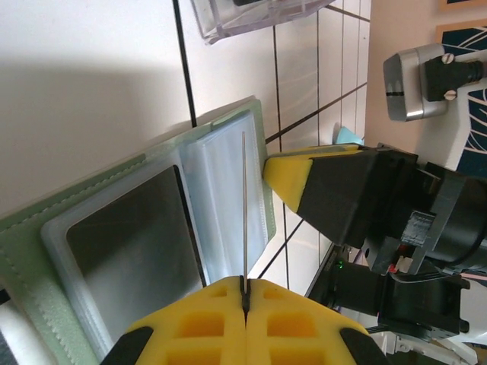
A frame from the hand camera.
Could the gripper sweep through the whole left half of the photo and hit the dark grey card seen at (130, 243)?

yes

From the camera's viewpoint, would 'go left of the dark grey card seen at (130, 243)' be a good hint for finding the thin credit card seen at (243, 206)?

no

If a second camera were placed far out along the first camera's view direction, facing back at it, which object would it see as closer, the thin credit card seen at (243, 206) or the dark grey card seen at (130, 243)?

the thin credit card

